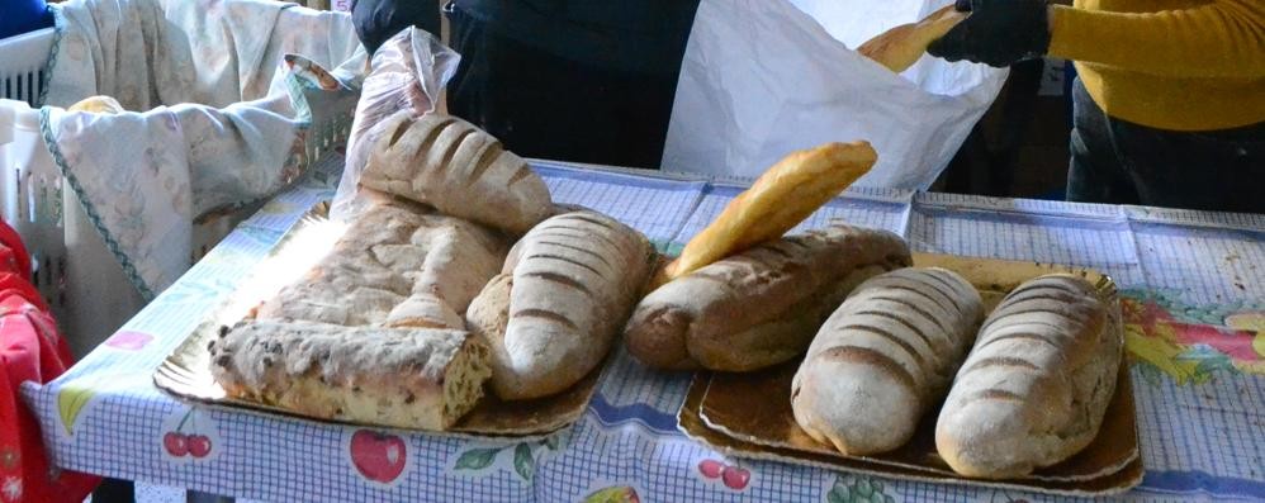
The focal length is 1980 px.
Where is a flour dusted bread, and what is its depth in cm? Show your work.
Location: (354, 371)
Endpoints: (212, 359), (483, 382)
Apparent span = √((483 − 212)² + (382 − 359)²) = 272 px
Real span ≈ 27.1 cm
Distance = focal length × real span / apparent span = 1980 × 27.1 / 272 = 197.3 cm
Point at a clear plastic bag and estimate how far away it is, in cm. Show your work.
Location: (393, 94)
Endpoints: (330, 216), (431, 36)
Apparent span = √((431 − 330)² + (216 − 36)²) = 206 px
Real span ≈ 27.4 cm
Distance = focal length × real span / apparent span = 1980 × 27.4 / 206 = 263.4 cm
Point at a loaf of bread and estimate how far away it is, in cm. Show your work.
Location: (759, 299)
Endpoints: (630, 350), (904, 241)
Apparent span = √((904 − 630)² + (350 − 241)²) = 295 px
Real span ≈ 31.4 cm
Distance = focal length × real span / apparent span = 1980 × 31.4 / 295 = 210.8 cm
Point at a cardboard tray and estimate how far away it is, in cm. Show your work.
Location: (914, 459)
Endpoints: (678, 417), (1131, 406)
Apparent span = √((1131 − 678)² + (417 − 406)²) = 453 px
Real span ≈ 45.3 cm
Distance = focal length × real span / apparent span = 1980 × 45.3 / 453 = 198.0 cm
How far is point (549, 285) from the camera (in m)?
2.081
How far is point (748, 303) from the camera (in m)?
2.091
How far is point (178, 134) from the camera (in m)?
2.635
